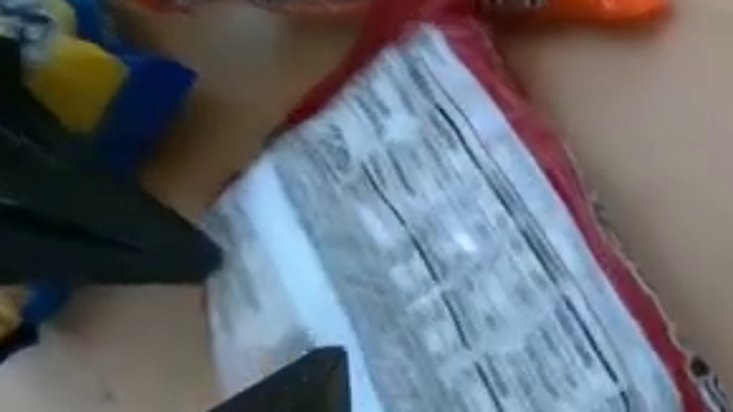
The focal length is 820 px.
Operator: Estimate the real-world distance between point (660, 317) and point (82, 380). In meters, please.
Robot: 0.176
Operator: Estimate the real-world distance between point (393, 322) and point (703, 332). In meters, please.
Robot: 0.065
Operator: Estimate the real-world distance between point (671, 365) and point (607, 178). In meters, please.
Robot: 0.051
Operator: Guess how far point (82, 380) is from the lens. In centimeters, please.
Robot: 25.4
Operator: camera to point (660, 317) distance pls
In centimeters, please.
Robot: 14.8
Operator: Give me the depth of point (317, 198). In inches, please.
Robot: 7.5
